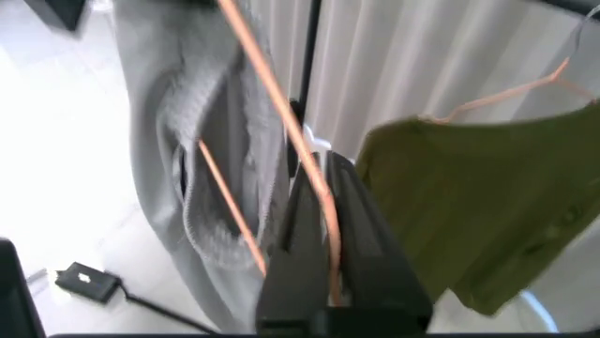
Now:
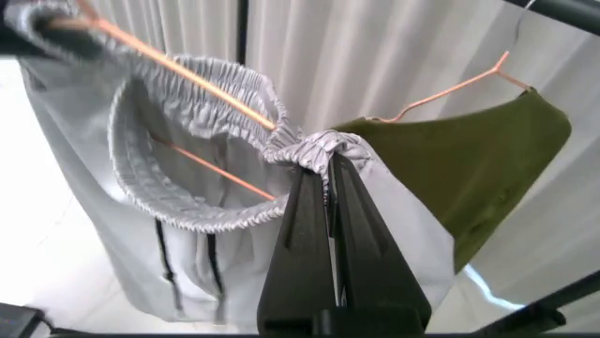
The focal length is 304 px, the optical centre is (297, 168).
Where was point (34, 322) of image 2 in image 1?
[114, 287]
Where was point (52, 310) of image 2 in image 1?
[127, 280]
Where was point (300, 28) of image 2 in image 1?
[364, 42]
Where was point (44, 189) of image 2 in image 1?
[128, 176]
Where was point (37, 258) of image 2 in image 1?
[119, 234]
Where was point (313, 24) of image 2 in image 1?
[377, 38]
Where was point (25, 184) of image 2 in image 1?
[115, 171]
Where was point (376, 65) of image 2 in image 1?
[438, 79]
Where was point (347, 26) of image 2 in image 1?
[411, 40]
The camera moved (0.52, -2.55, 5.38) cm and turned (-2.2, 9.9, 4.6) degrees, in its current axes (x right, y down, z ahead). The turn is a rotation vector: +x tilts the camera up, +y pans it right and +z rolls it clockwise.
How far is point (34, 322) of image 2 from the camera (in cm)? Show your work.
In image 1: (114, 287)
Lens distortion: small
Without the rotation = (114, 287) rotated by (2.2, -9.9, -4.6) degrees = (49, 306)
Disparity in y = 306 - 322 = -16 px
Pixels from centre = 306 - 168 = 138 px
Depth = (focal length * move down - pixels from centre * move ahead) / disparity = (304 * (-2.55) - 138 * 5.38) / (-16) = (-775.2 - 742.44) / (-16) = -1517.64 / (-16) = 94.9 cm
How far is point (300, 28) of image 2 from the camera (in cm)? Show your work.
In image 1: (364, 42)
Lens distortion: small
Without the rotation = (364, 42) rotated by (2.2, -9.9, -4.6) degrees = (300, 28)
Disparity in x = 300 - 300 = 0 px, too small to triangulate
Depth ≈ 122.4 cm
